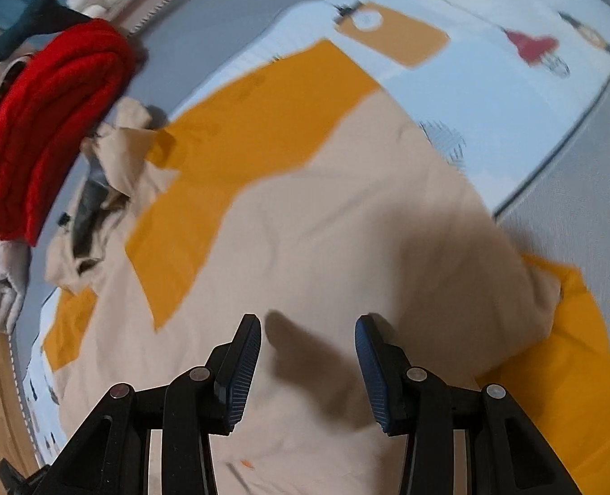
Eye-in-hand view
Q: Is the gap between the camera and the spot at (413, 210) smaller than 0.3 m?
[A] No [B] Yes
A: B
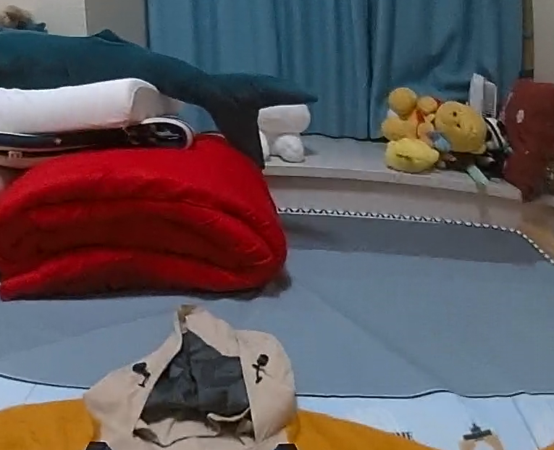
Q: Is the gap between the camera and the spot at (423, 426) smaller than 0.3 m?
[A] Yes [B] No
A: B
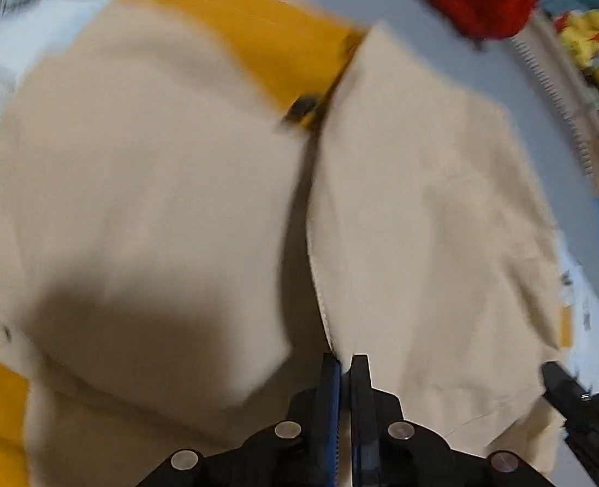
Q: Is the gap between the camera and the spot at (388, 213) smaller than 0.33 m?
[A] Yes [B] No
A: A
